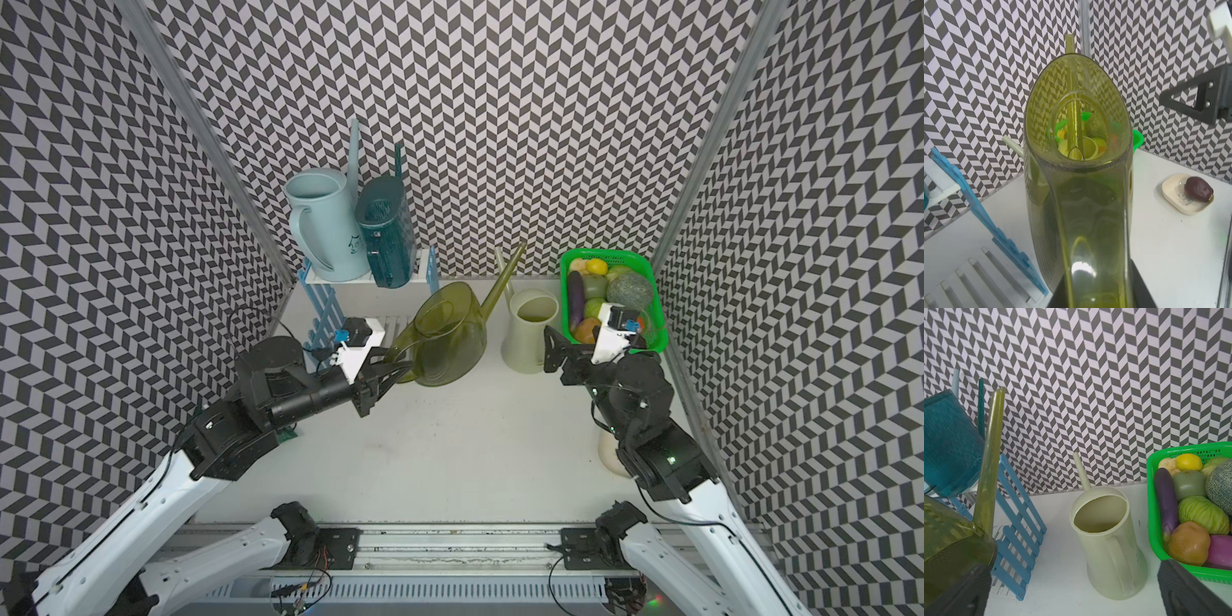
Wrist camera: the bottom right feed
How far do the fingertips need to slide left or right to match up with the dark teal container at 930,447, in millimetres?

left 274 millimetres

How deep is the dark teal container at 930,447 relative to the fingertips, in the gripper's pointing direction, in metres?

0.275 metres

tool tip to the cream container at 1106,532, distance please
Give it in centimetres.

20.5 centimetres

